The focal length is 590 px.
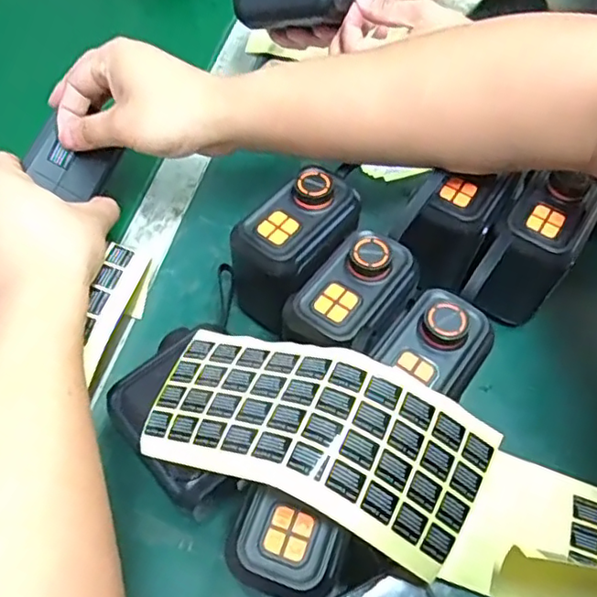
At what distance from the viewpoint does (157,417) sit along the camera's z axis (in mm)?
337

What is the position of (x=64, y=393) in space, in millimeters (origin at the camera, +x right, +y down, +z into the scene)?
(-107, 43, 270)

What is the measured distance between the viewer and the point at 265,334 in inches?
17.08

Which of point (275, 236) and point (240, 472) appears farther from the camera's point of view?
point (275, 236)

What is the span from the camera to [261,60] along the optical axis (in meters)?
0.60

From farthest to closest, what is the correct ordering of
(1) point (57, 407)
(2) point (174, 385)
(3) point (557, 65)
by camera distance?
1. (2) point (174, 385)
2. (3) point (557, 65)
3. (1) point (57, 407)

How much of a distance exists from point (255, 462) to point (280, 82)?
0.707 ft

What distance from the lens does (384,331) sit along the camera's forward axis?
1.108 ft

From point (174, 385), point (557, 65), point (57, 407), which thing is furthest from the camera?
point (174, 385)

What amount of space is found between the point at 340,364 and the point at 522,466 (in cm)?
15.6

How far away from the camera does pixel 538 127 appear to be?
1.066 feet

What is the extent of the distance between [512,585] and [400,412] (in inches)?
5.38

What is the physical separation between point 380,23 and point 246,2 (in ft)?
0.37

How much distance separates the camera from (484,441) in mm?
315

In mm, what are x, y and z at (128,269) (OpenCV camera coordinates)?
(-113, -19, 393)

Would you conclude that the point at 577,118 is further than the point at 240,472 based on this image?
Yes

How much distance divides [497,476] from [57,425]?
10.60 inches

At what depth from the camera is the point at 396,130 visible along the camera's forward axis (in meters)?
0.35

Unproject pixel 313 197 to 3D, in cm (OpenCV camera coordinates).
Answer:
(1.0, -6.5, 37.7)

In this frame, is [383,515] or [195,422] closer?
[383,515]

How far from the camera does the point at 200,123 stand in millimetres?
363

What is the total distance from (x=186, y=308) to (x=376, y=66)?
0.723 ft

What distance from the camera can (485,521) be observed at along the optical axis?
365 millimetres
